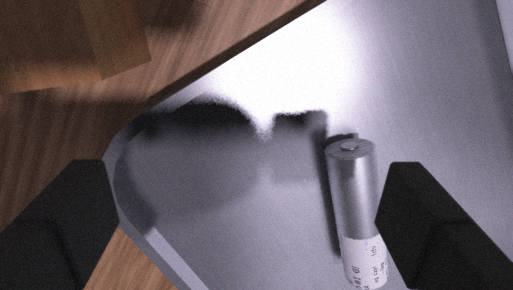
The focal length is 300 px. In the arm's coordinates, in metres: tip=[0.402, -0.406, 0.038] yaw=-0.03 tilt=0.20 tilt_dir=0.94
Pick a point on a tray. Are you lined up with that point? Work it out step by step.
Tray: pixel (274, 124)
Spot straight below the gripper: (237, 144)
Error right in the picture ~ 0.016 m
Error up in the picture ~ 0.009 m
Picture right, in the arm's axes = (cos(yaw), sin(yaw)) = (cos(-0.03), sin(-0.03)) = (1.000, -0.030)
Picture up, in the arm's axes = (-sin(yaw), cos(yaw)) = (0.030, 1.000)
Move = error right * picture right + error up * picture up = 0.016 * (1.000, -0.030) + 0.009 * (0.030, 1.000) = (0.016, 0.009) m
Target = tip + move = (0.402, -0.406) + (0.016, 0.009) = (0.418, -0.397) m
Length of the move = sqrt(0.016**2 + 0.009**2) = 0.018 m
Lined up (within 0.02 m)? 0.018 < 0.02, so yes
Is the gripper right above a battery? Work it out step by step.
Battery: pixel (357, 210)
Spot straight below the gripper: (237, 144)
Error right in the picture ~ 0.049 m
Error up in the picture ~ -0.024 m
Picture right, in the arm's axes = (cos(yaw), sin(yaw)) = (cos(-0.03), sin(-0.03)) = (1.000, -0.030)
Picture up, in the arm's axes = (-sin(yaw), cos(yaw)) = (0.030, 1.000)
Move = error right * picture right + error up * picture up = 0.049 * (1.000, -0.030) + (-0.024) * (0.030, 1.000) = (0.048, -0.025) m
Target = tip + move = (0.402, -0.406) + (0.048, -0.025) = (0.450, -0.431) m
Length of the move = sqrt(0.048**2 + (-0.025)**2) = 0.054 m
Lined up (within 0.02 m)? 0.054 >= 0.02, so no
